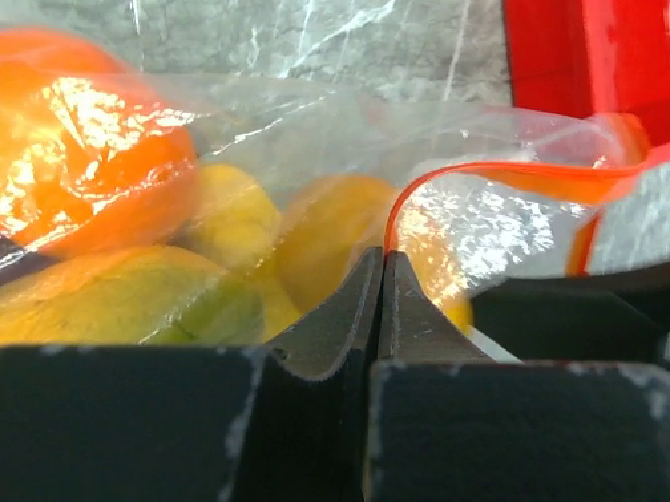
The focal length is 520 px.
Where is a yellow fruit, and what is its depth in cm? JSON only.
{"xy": [152, 303], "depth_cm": 17.9}
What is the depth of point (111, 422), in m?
0.030
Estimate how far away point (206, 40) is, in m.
0.243
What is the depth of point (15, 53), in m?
0.189
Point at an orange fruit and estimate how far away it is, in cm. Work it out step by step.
Position in the image: (89, 158)
Endpoints: (90, 44), (90, 251)
Size in the image = 251 − 44 = 207 px
Physical size ≈ 8.4 cm
Distance from the camera = focal length × physical size / size in the image = 520 × 8.4 / 207 = 21.1 cm
